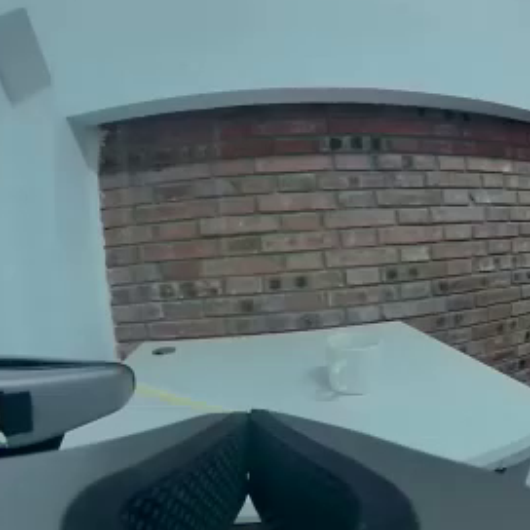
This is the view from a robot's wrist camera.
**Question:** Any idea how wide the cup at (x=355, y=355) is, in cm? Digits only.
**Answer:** 8

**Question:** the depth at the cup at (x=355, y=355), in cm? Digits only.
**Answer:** 46

